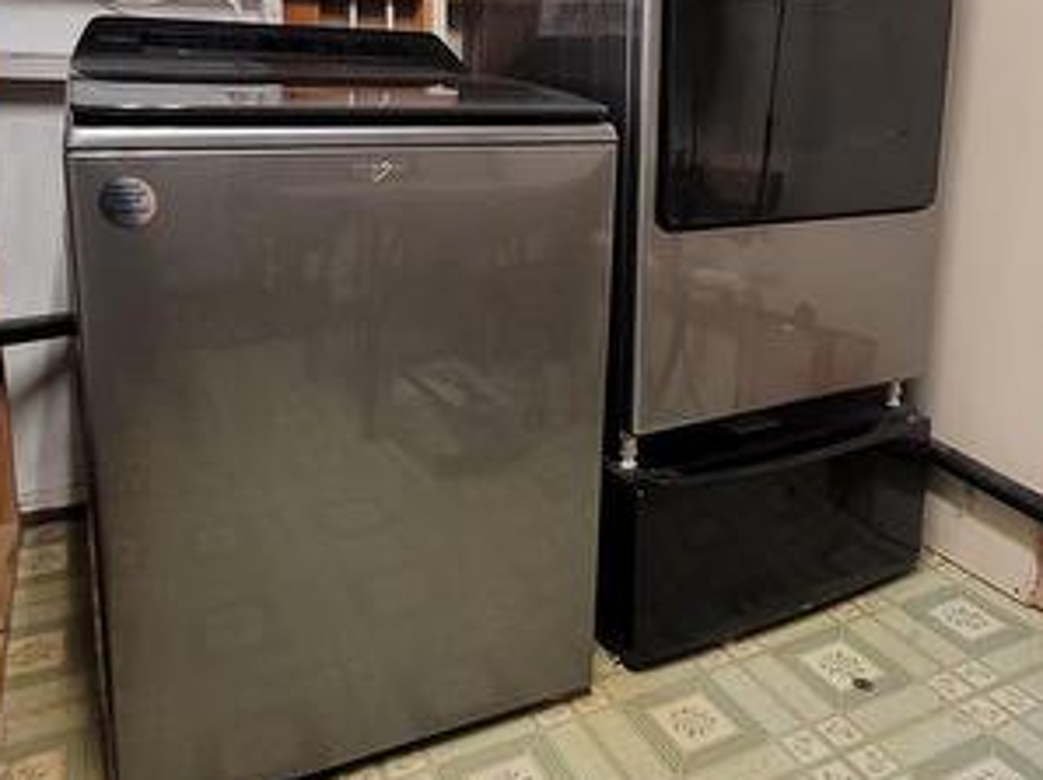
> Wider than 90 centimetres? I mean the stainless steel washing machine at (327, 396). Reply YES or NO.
NO.
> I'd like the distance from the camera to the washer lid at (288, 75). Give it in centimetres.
~153.1 centimetres.
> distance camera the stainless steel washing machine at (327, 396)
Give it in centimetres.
~130.9 centimetres.
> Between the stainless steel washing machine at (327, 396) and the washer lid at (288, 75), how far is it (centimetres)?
~49.1 centimetres.
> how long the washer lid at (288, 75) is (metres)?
~0.729 metres.
